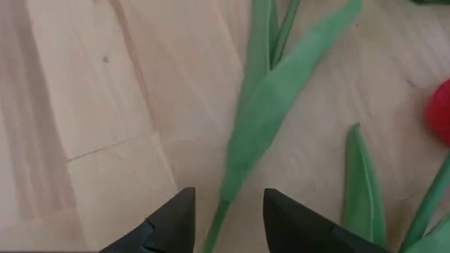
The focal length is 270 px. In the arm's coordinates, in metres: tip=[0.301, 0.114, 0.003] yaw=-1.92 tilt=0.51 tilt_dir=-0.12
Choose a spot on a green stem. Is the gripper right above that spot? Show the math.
Green stem: at (209, 241)
Spot straight below the gripper: (232, 196)
Gap right in the picture ≈ -0.009 m
Gap up in the picture ≈ -0.018 m
Picture right, in the arm's axes = (cos(yaw), sin(yaw)) = (cos(-1.92), sin(-1.92)) = (-0.342, -0.940)
Picture up, in the arm's axes = (-sin(yaw), cos(yaw)) = (0.940, -0.342)
Move = gap right × picture right + gap up × picture up = -0.009 × (-0.342, -0.940) + (-0.018) × (0.940, -0.342) = (-0.014, 0.015) m
Goal = tip + move = (0.301, 0.114) + (-0.014, 0.015) = (0.287, 0.129) m
Length of the move = √((-0.014)² + 0.015²) = 0.021 m
Lined up (within 0.02 m)? 0.021 ≥ 0.02, so no
